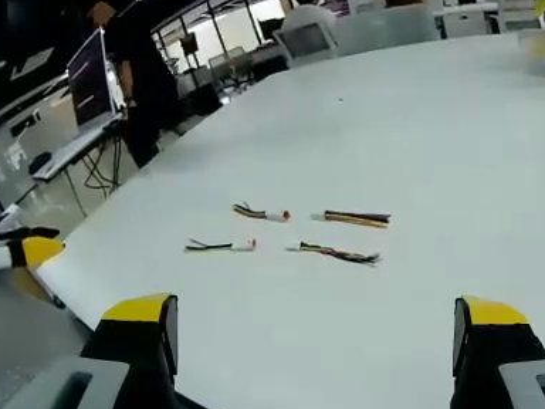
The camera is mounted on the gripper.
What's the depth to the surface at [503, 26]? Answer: 169.1cm.
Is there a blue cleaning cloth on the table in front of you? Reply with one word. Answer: No
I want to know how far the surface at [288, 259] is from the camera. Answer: 28.0cm.
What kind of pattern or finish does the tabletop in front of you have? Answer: Plain white, no pattern
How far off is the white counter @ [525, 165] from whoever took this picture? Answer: 23.3cm.
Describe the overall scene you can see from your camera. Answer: A large white table fills most of the view, with four short bundles of colored wires lying on it and black, yellow and grey gripper parts at the lower edges. Behind the table is an office-like room with chairs, a monitor on a stand and a person in dark clothing.
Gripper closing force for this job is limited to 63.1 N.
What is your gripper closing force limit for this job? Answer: My gripper closing force limit is 63.1 N.
